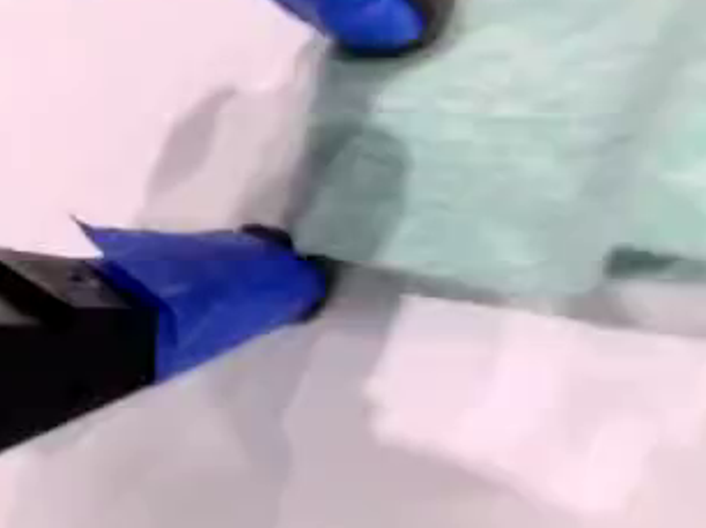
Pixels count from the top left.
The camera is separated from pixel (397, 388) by three inches.
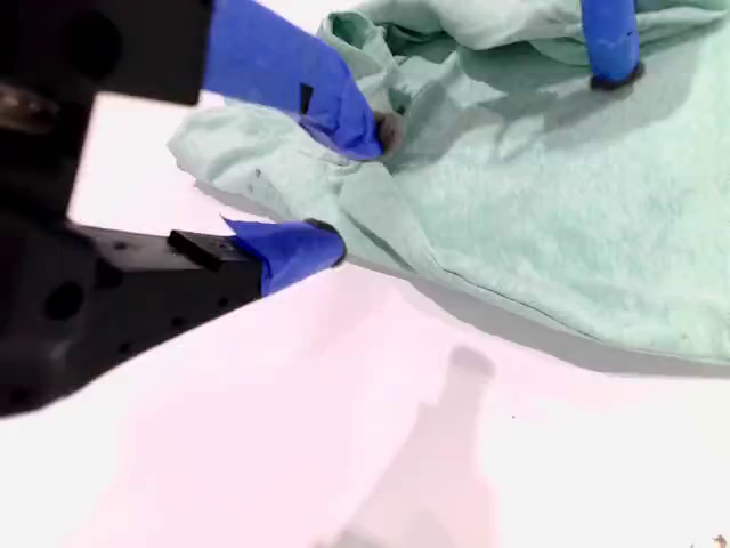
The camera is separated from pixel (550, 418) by five inches.
